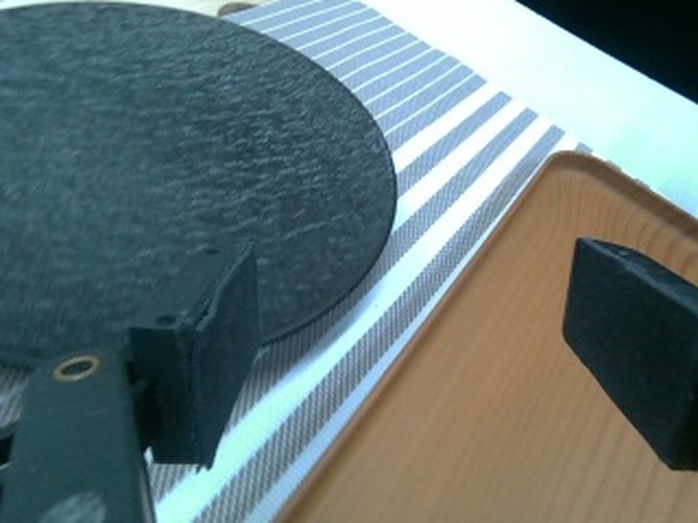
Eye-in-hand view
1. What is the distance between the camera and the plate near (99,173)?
0.197 m.
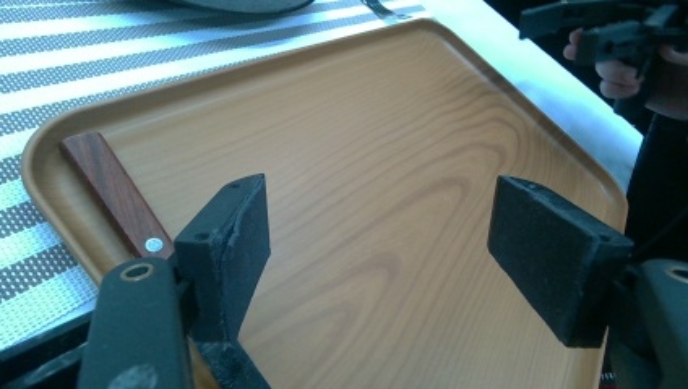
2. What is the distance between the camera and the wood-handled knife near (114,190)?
0.141 m.
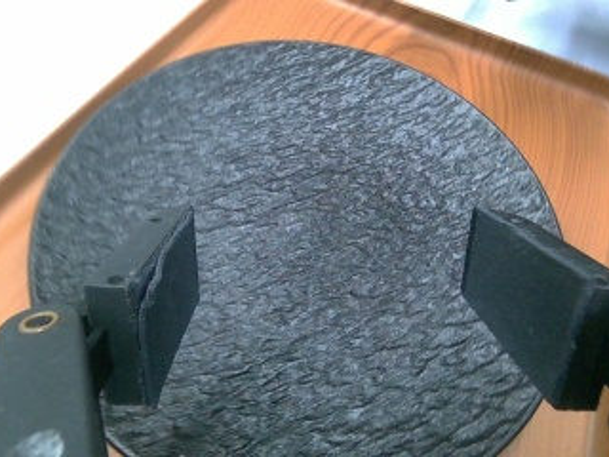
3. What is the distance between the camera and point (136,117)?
0.185 m.
